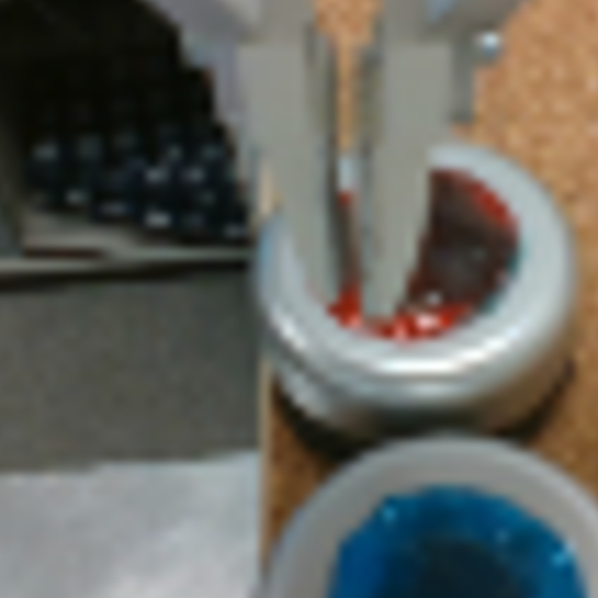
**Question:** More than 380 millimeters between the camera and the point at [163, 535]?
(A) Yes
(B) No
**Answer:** (A) Yes

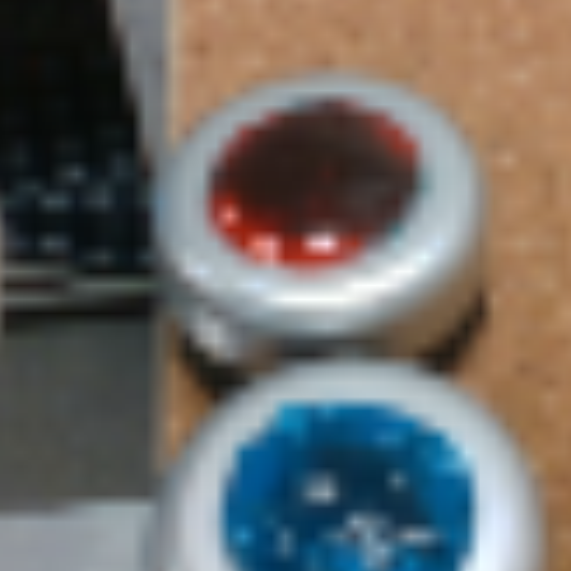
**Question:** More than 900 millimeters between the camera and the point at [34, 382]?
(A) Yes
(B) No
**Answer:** (A) Yes

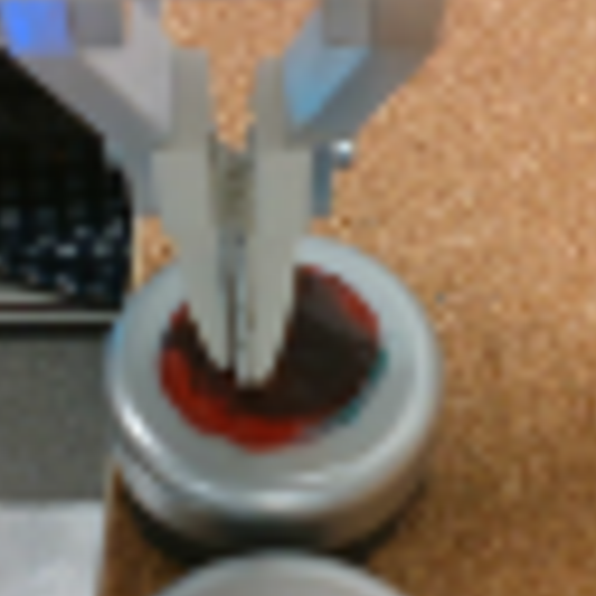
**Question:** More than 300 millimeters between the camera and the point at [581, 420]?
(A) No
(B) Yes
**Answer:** (A) No

